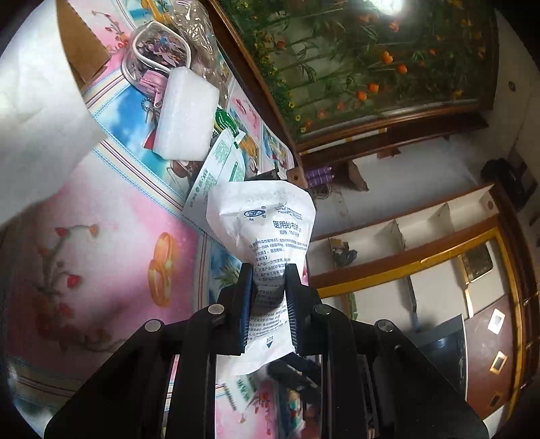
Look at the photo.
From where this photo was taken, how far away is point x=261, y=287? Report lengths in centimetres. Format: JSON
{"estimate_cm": 11.1}

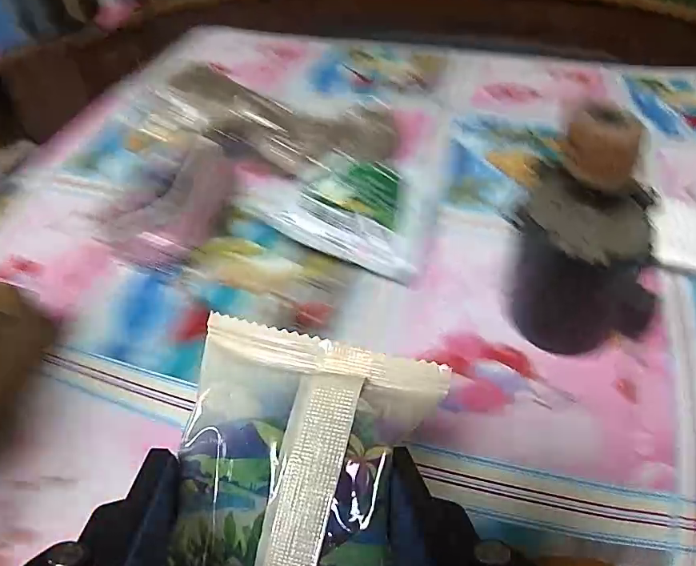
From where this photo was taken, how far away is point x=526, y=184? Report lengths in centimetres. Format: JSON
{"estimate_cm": 28.8}

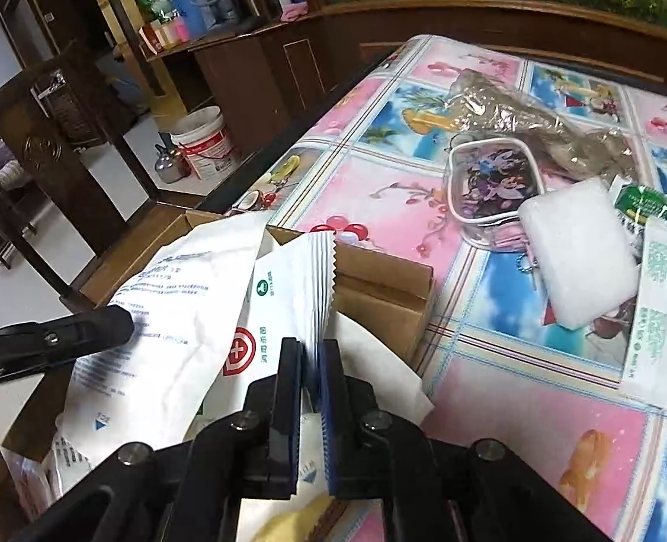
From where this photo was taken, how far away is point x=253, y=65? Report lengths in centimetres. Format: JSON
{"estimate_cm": 126.7}

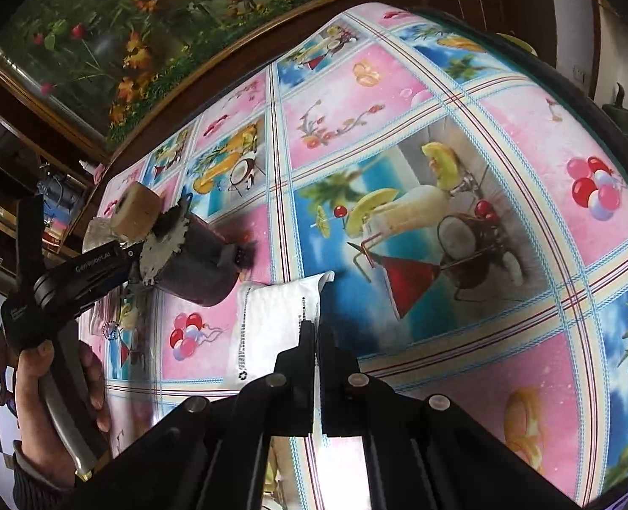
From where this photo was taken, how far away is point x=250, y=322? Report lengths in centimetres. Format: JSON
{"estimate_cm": 15.3}

